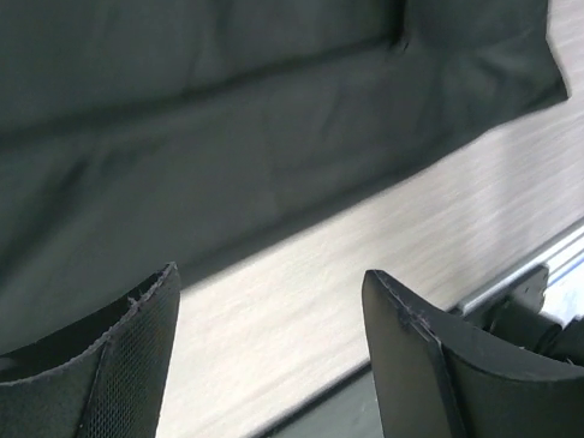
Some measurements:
which of the surface at column 141, row 250 and the surface at column 472, row 406 does the camera see from farther away
Use a full sentence.
Between the surface at column 472, row 406 and the surface at column 141, row 250, the one that lies farther from the camera is the surface at column 141, row 250.
What's the camera's distance to the surface at column 206, row 293, in meters? Round it. Use a full sentence.
The camera sees the surface at column 206, row 293 at a depth of 0.32 m.
Next: depth of the surface at column 261, row 121 minus depth of the surface at column 3, row 24. (Unit: meters) Round it. Use a full sentence.
The range offset of the surface at column 261, row 121 beyond the surface at column 3, row 24 is 0.09 m.
depth check: the surface at column 293, row 329 vs the surface at column 416, row 309, which is farther
Use a full sentence.
Of the surface at column 293, row 329 and the surface at column 416, row 309, the camera is farther from the surface at column 293, row 329.
Can you estimate how far the surface at column 3, row 24 is from the surface at column 416, row 309, in meters? Round it. Use a full sentence.
As the crow flies, the surface at column 416, row 309 to the surface at column 3, row 24 is 0.21 m.
Say how far the surface at column 261, row 121 is from the surface at column 141, row 250. (Unit: meters) Round it. Use a full sentence.
The segment joining the surface at column 261, row 121 and the surface at column 141, row 250 has a length of 0.11 m.
